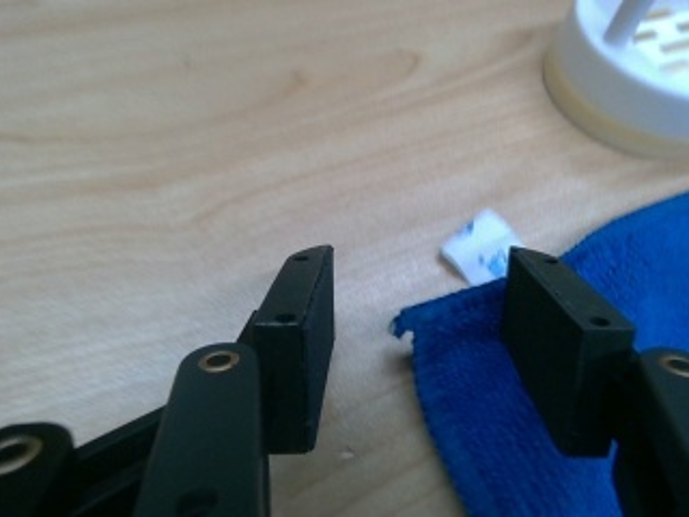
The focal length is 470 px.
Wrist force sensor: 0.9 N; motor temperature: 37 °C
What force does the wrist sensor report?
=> 0.9 N
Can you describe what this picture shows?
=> Two black gripper fingers reach over a light wooden surface with a piece of fabric, a small white tag and part of a round white object nearby.
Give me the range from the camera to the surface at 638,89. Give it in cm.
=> roughly 13.3 centimetres
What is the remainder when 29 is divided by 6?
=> The remainder is 5.
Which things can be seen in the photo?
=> Gripper fingers, cloth, white tag, round white object, wooden surface
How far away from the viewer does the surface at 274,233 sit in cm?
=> roughly 12.7 centimetres
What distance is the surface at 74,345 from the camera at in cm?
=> roughly 10.9 centimetres
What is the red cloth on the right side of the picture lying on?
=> The cloth is actually blue, and it is lying on a light wooden surface.
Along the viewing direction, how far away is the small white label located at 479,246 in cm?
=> roughly 12.7 centimetres
